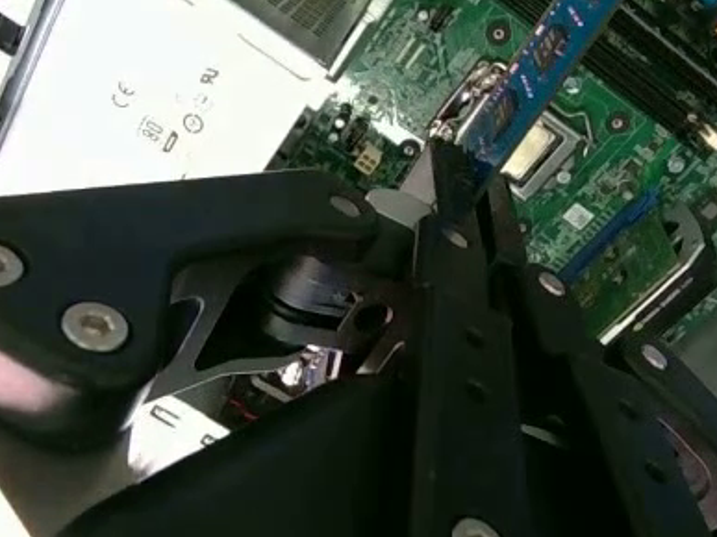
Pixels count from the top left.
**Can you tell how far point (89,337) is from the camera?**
approximately 7.5 centimeters

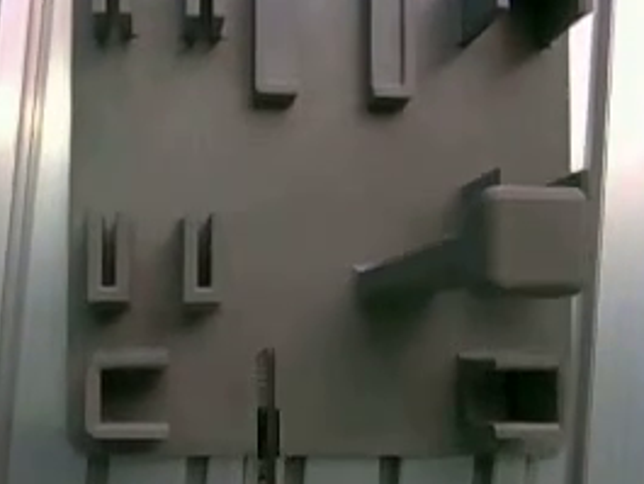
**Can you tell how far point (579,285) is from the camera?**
approximately 26.6 centimeters

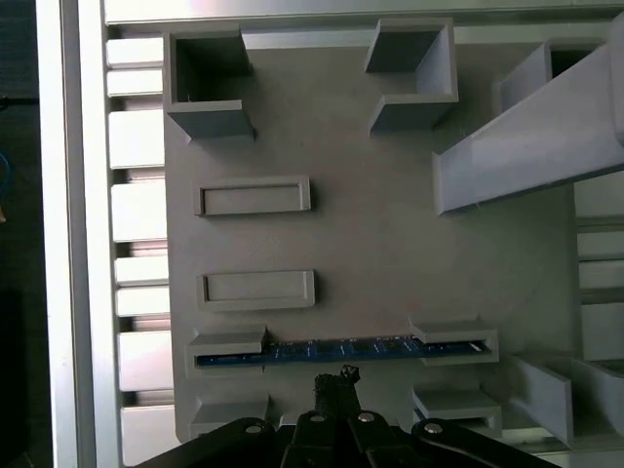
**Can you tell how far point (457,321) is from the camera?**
approximately 20.1 centimeters

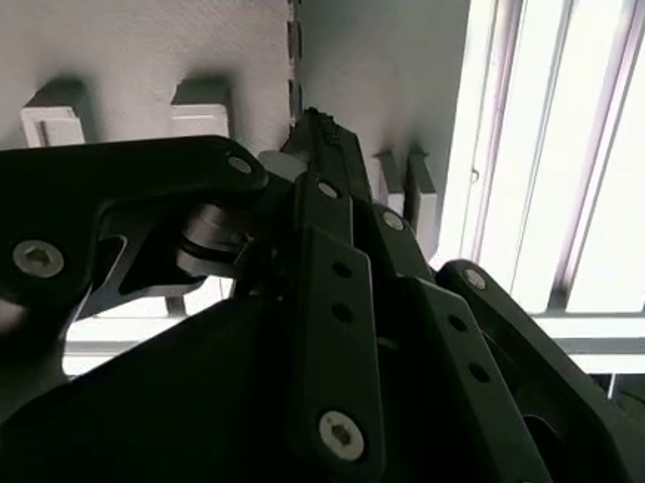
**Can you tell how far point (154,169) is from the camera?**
approximately 10.1 centimeters

